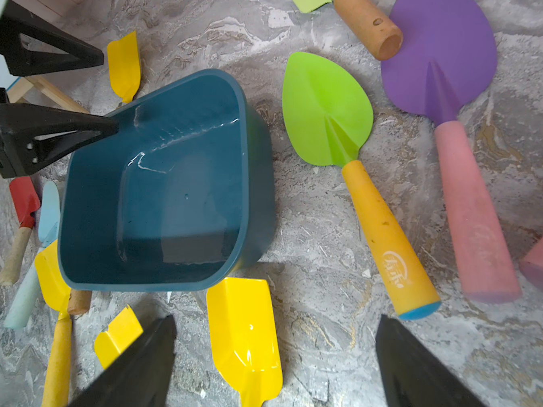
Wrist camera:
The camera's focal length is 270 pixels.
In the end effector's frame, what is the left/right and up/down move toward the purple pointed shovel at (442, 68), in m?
It's 0.12 m right and 0.07 m up in the gripper's frame.
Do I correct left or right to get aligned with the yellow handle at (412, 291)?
That's right.
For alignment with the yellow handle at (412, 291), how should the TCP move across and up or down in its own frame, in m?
The sideways and vertical offset from the gripper's axis to the yellow handle at (412, 291) is 0.08 m right and 0.04 m down.
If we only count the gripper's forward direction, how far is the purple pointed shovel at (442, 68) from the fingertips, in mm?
148 mm or so.
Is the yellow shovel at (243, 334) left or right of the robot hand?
Left!
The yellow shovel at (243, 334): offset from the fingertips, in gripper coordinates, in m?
The hand-frame displacement from the fingertips to the yellow shovel at (243, 334) is 0.03 m left, 0.13 m down and 0.09 m forward.
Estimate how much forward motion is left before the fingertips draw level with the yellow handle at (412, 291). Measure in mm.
50 mm from the fingertips.
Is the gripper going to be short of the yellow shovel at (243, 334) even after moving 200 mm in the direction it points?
No
